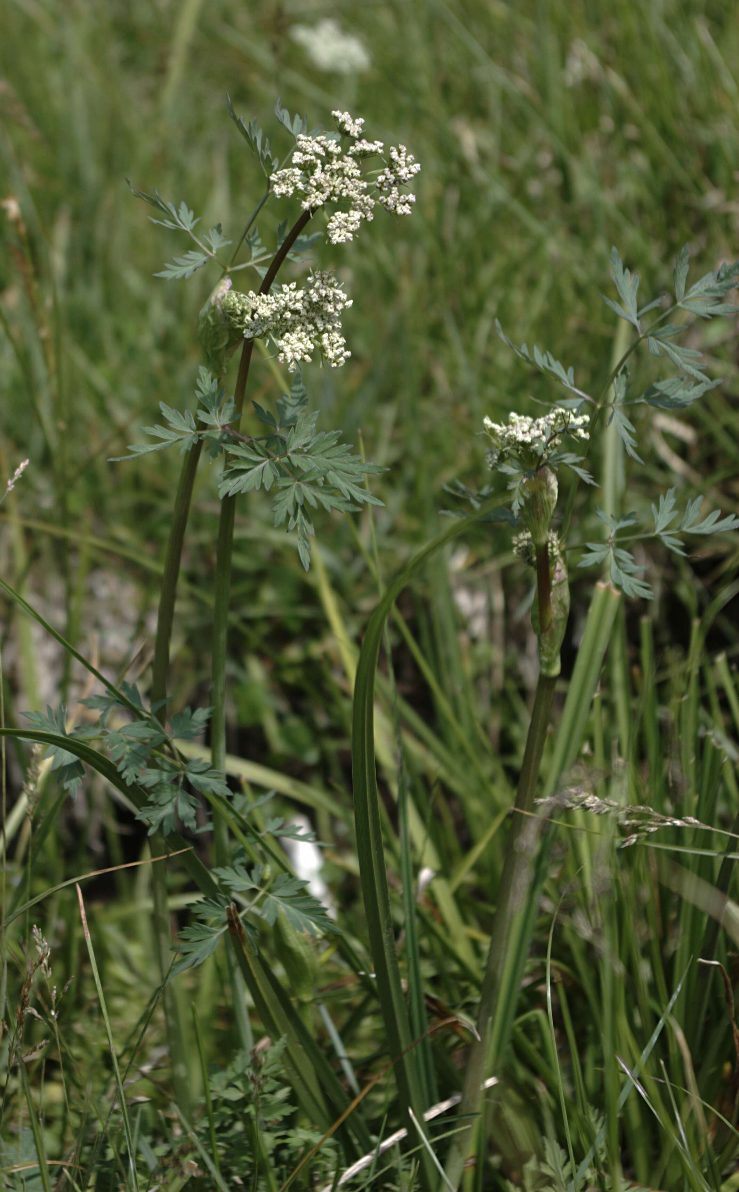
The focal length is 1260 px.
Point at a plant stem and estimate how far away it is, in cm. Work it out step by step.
Location: (223, 628)
Opposite edges: (241, 1039), (306, 211)
Size in pixels = sqrt((306 - 241)**2 + (1039 - 211)**2) = 831 px
Physical size ~ 31.3 cm
Depth = focal length * physical size / size in pixels = 1260 * 31.3 / 831 = 47.5 cm
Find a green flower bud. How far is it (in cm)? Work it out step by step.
Location: (557, 621)
Opposite edges: (547, 676), (560, 558)
Size in pixels = sqrt((560 - 547)**2 + (676 - 558)**2) = 119 px
Physical size ~ 4.2 cm
Depth = focal length * physical size / size in pixels = 1260 * 4.2 / 119 = 44.5 cm
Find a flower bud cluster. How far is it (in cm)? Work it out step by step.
Location: (346, 177)
Opposite edges: (276, 171), (415, 196)
Size in pixels = sqrt((415 - 276)**2 + (196 - 171)**2) = 141 px
Physical size ~ 4.6 cm
Depth = focal length * physical size / size in pixels = 1260 * 4.6 / 141 = 41.1 cm
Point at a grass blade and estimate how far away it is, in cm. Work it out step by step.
Location: (376, 839)
Opposite edges: (423, 1183), (438, 534)
Size in pixels = sqrt((438 - 423)**2 + (1183 - 534)**2) = 649 px
Physical size ~ 24.4 cm
Depth = focal length * physical size / size in pixels = 1260 * 24.4 / 649 = 47.4 cm
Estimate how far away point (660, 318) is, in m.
0.43
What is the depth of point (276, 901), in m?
0.46
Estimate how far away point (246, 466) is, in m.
0.42
